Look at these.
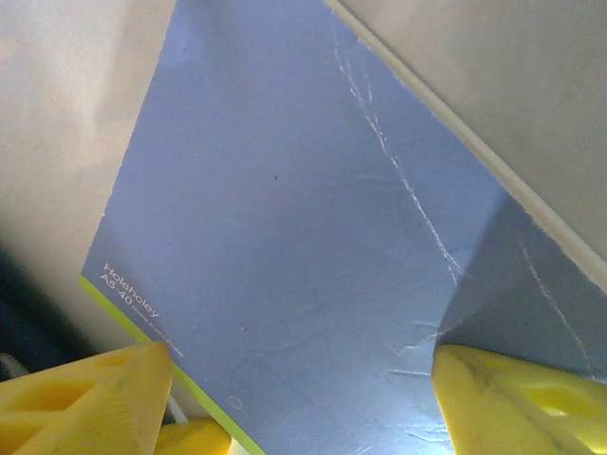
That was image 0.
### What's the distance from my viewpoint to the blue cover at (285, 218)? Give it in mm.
Depth: 94 mm.

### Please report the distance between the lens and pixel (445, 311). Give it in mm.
The depth is 85 mm.

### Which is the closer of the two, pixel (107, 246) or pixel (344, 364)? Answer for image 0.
That would be pixel (344, 364).

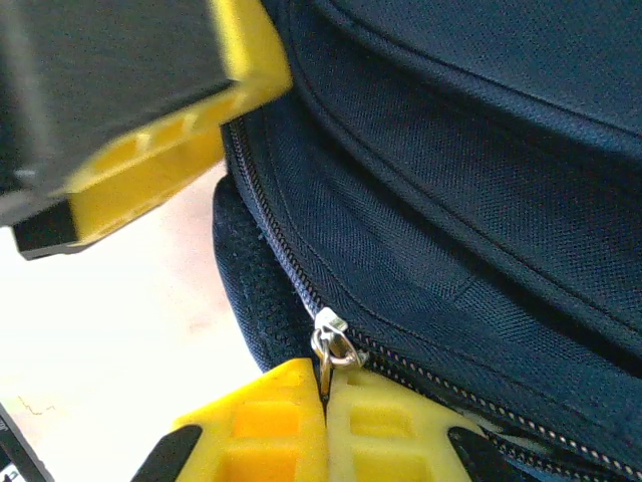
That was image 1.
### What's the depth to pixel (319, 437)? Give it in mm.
About 62 mm.

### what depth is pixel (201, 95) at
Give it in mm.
The camera is 68 mm from pixel (201, 95).

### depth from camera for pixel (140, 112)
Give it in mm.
Maybe 62 mm.

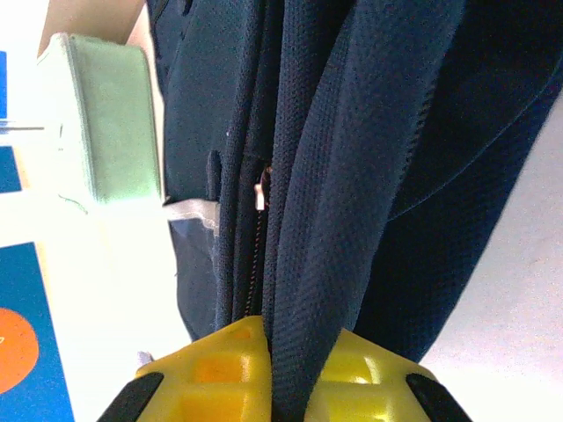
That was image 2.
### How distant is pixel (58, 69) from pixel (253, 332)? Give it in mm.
Around 475 mm, point to point.

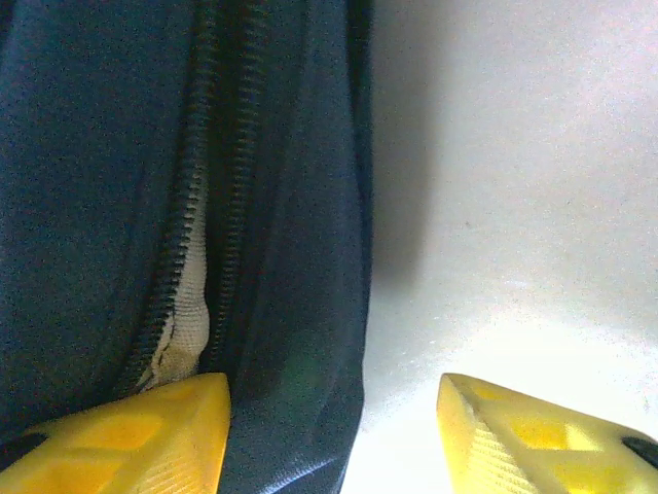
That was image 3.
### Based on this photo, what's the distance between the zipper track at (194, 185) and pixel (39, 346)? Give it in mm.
Roughly 38 mm.

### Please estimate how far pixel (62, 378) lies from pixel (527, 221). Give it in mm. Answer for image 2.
Looks like 836 mm.

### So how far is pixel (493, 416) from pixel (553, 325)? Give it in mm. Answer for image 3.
Close to 46 mm.

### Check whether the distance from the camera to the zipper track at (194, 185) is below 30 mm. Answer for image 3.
no

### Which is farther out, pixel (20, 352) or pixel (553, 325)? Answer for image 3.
Looks like pixel (553, 325).

